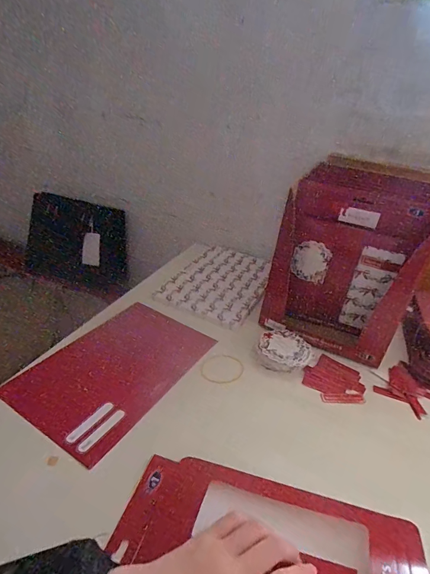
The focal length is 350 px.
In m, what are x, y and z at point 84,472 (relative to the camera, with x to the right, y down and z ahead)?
(-0.143, 0.205, 0.388)

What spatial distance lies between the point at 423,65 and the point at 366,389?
1.783 ft

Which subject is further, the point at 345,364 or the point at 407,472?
the point at 345,364

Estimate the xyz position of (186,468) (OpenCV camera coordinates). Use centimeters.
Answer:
(-3.0, 19.1, 37.1)

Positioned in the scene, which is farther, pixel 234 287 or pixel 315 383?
pixel 234 287

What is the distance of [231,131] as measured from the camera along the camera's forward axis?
2.500 ft

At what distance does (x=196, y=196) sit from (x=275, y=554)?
0.677 metres

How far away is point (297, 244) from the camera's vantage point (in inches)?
22.26

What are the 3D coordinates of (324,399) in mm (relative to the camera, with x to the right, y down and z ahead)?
(151, 155, 484)

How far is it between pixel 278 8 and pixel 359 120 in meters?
0.246

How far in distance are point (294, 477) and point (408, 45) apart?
27.15 inches

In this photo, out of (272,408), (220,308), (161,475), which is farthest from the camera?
(220,308)

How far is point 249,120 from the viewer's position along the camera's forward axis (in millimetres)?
742

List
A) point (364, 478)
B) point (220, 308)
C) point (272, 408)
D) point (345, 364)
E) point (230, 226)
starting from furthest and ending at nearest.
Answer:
point (230, 226) > point (220, 308) > point (345, 364) > point (272, 408) > point (364, 478)

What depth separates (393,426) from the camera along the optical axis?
1.500ft

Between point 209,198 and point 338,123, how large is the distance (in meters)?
0.304

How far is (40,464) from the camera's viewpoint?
367 millimetres

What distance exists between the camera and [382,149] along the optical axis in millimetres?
661

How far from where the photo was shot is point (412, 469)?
0.411 metres

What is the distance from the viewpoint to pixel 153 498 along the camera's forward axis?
0.347 meters

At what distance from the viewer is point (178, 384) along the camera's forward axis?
0.479 metres

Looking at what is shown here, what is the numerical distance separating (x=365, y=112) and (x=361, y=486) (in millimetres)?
617

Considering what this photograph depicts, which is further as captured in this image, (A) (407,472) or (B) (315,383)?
(B) (315,383)
